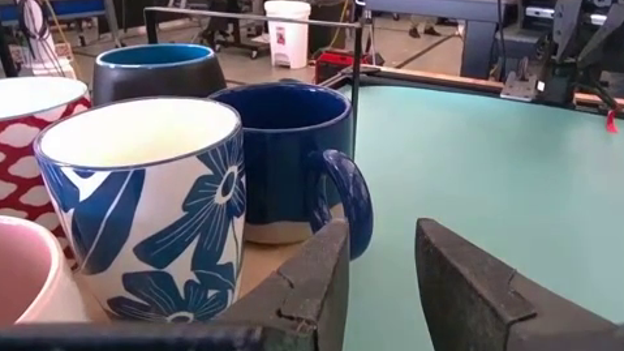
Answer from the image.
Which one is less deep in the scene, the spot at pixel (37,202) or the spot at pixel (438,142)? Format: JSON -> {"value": "spot at pixel (37,202)"}
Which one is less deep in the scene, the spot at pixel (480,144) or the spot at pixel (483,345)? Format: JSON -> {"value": "spot at pixel (483,345)"}
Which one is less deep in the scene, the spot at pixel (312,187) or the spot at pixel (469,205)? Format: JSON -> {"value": "spot at pixel (312,187)"}
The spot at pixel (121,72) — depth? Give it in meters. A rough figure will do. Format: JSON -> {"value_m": 0.30}
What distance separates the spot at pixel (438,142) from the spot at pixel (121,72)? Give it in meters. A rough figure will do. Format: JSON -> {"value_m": 0.39}
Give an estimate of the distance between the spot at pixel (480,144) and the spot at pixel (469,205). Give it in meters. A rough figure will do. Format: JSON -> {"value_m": 0.16}
